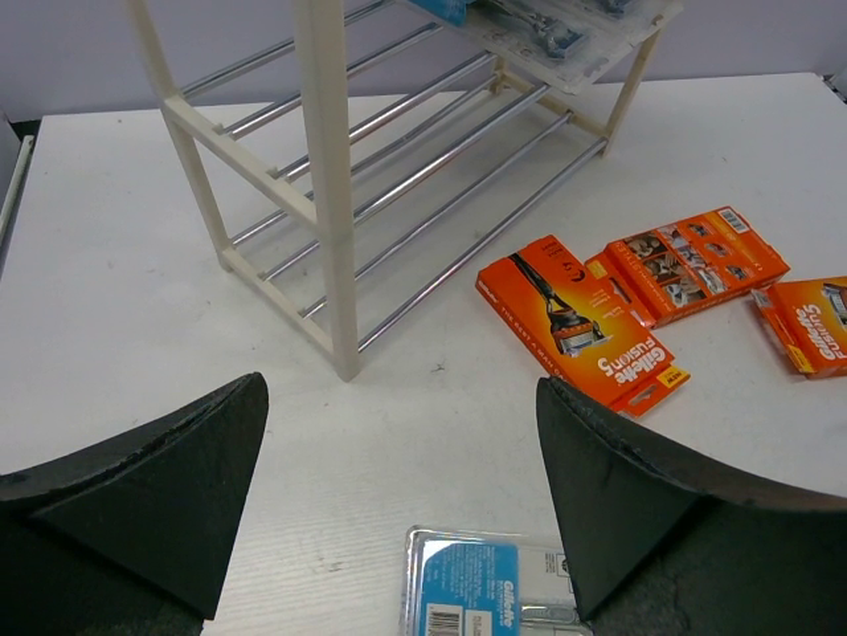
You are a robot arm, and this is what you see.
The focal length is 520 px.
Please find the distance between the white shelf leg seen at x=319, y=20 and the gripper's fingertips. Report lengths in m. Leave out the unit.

0.145

